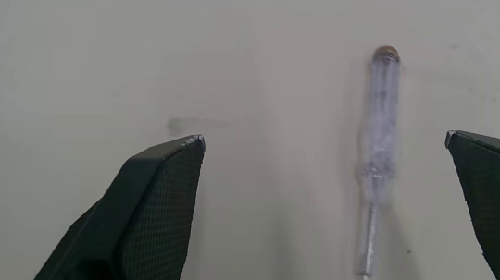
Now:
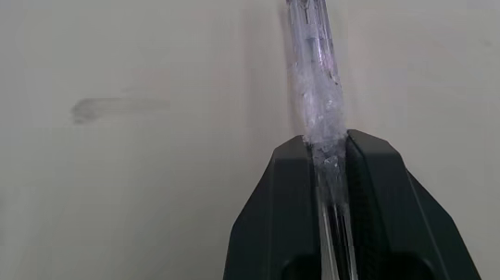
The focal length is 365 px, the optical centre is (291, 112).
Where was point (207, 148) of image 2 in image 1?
[271, 153]
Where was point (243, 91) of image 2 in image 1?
[294, 114]
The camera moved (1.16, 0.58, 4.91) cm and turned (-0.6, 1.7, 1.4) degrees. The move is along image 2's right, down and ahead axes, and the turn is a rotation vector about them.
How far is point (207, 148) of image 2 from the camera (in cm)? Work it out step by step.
Same point in image 1: (271, 153)
Lens distortion: small
Without the rotation = (271, 153) rotated by (0.6, -1.7, -1.4) degrees = (261, 150)
Shift in x = 261 - 207 = 54 px
Pixels from centre = 261 - 291 = -30 px
Depth = (focal length × move right - pixels from centre × move ahead) / shift = (365 × 1.16 - (-30) × 4.91) / 54 = (423.4 - (-147.3)) / 54 = 570.7 / 54 = 10.6 cm
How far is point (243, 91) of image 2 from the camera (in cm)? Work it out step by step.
Same point in image 1: (294, 114)
Lens distortion: small
Without the rotation = (294, 114) rotated by (0.6, -1.7, -1.4) degrees = (283, 110)
Shift in x = 283 - 243 = 40 px
Pixels from centre = 283 - 291 = -8 px
Depth = (focal length × move right - pixels from centre × move ahead) / shift = (365 × 1.16 - (-8) × 4.91) / 40 = (423.4 - (-39.28)) / 40 = 462.68 / 40 = 11.6 cm
